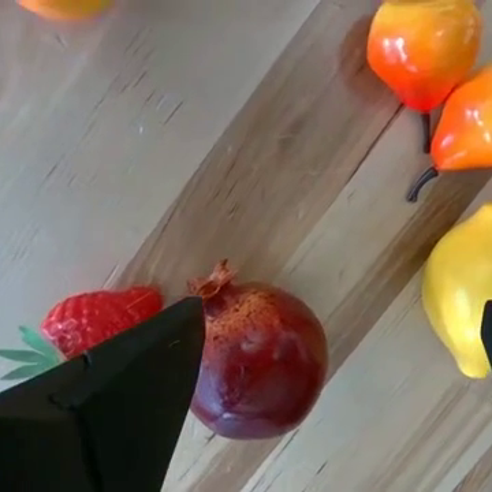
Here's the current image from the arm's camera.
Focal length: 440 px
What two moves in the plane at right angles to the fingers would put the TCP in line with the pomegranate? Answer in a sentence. Jog 0.9 inches to the left and 0.6 inches down.
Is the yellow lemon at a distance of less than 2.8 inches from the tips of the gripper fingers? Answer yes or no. Yes.
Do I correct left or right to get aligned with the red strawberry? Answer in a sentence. The answer is left.
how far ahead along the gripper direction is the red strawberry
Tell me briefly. About 0.8 inches.
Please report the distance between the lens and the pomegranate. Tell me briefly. About 4.8 inches.
